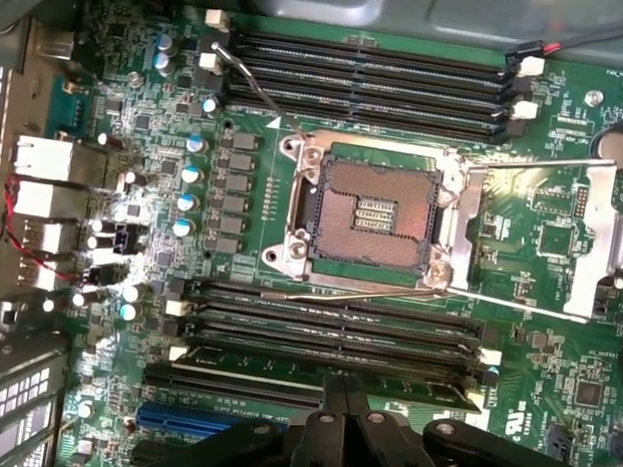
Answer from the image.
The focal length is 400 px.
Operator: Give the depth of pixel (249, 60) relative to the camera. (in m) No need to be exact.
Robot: 0.19 m
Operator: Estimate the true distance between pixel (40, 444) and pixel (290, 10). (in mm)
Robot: 246 mm
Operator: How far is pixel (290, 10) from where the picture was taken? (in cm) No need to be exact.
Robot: 20 cm
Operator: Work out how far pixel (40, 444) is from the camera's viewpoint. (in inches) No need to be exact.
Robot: 7 in
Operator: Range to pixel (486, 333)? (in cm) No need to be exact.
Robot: 18 cm
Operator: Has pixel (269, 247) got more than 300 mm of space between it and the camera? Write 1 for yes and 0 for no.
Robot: 0
